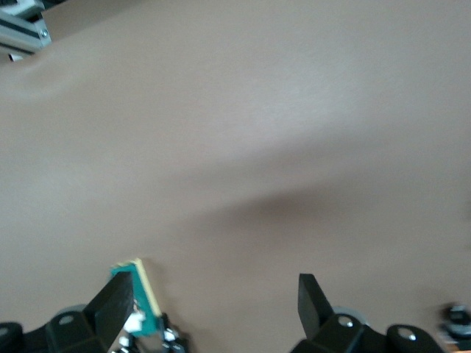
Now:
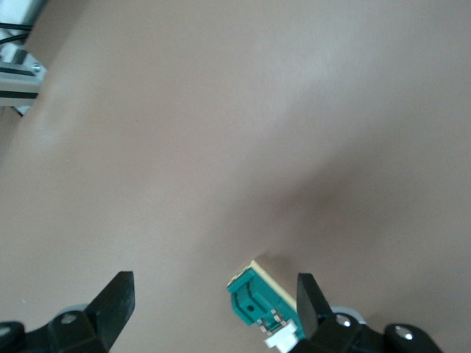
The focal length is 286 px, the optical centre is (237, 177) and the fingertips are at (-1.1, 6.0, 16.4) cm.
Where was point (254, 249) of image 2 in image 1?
[145, 251]
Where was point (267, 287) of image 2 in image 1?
[139, 281]
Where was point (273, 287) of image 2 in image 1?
[143, 283]
